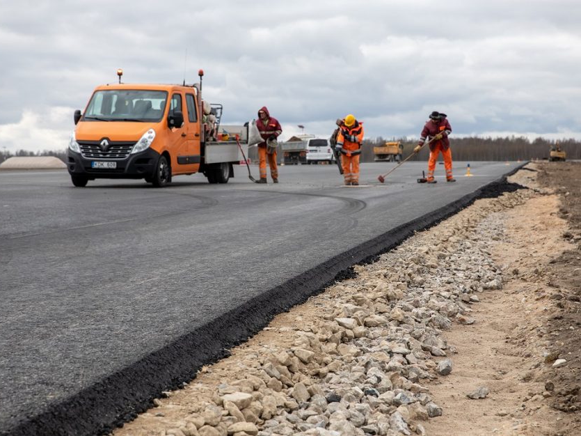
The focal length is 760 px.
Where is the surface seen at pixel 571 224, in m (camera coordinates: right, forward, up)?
(4.09, 11.01, -0.10)

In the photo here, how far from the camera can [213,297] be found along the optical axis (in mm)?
5136

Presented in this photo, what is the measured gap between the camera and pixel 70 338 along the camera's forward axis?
399 cm

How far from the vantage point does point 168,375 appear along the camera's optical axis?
362cm

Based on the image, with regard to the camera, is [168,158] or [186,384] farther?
[168,158]

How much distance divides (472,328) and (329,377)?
2052 millimetres

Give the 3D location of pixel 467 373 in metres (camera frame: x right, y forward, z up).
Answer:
(1.07, 4.58, -0.94)

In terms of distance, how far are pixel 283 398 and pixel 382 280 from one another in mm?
3049

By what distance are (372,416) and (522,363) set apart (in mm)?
1573

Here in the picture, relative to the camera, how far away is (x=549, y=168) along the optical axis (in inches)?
1617

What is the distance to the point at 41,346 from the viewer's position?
3827 mm

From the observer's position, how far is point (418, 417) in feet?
12.1

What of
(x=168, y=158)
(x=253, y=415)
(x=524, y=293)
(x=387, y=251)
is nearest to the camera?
(x=253, y=415)

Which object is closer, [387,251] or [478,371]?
[478,371]

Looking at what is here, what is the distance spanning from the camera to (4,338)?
3960 millimetres

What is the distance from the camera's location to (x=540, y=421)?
11.6 feet

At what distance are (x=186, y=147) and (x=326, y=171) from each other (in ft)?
44.8

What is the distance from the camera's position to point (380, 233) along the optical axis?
350 inches

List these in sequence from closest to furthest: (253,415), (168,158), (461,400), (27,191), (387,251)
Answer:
(253,415) → (461,400) → (387,251) → (27,191) → (168,158)

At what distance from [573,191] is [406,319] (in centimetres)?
1589

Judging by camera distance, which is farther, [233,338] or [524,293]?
[524,293]

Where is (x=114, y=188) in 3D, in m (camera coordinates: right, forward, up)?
(-4.07, 17.54, 0.68)

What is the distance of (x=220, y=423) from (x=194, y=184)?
17698 mm
